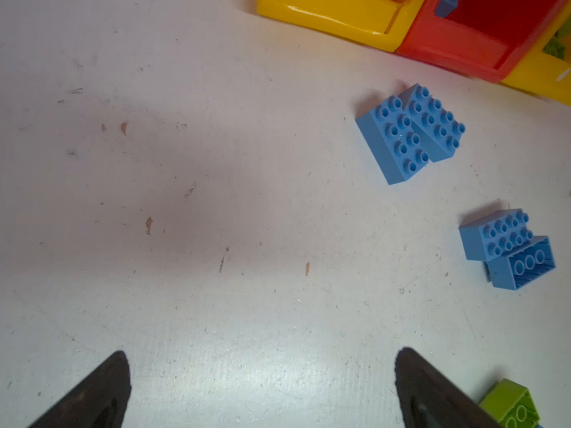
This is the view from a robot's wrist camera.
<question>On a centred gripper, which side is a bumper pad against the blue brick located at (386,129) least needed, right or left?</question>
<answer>left</answer>
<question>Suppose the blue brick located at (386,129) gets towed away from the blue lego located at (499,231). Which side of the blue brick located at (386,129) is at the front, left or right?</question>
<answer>left</answer>
